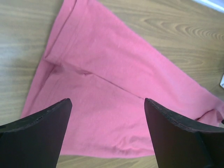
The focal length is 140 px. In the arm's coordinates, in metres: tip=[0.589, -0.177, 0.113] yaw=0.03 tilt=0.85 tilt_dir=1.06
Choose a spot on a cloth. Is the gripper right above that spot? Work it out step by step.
Cloth: at (115, 70)
Where the gripper would land: (82, 87)
Offset right in the image ≈ 0.062 m
Offset up in the image ≈ 0.025 m
Image right, in the arm's axes = (cos(yaw), sin(yaw)) = (cos(0.03), sin(0.03)) = (1.000, 0.030)
Image up, in the arm's axes = (-sin(yaw), cos(yaw)) = (-0.030, 1.000)
Move = offset right * image right + offset up * image up = 0.062 * (1.000, 0.030) + 0.025 * (-0.030, 1.000) = (0.061, 0.027) m
New position = tip + move = (0.589, -0.177) + (0.061, 0.027) = (0.650, -0.150) m
Length of the move = sqrt(0.061^2 + 0.027^2) = 0.067 m
Lined up (within 0.02 m)? 0.067 >= 0.02, so no
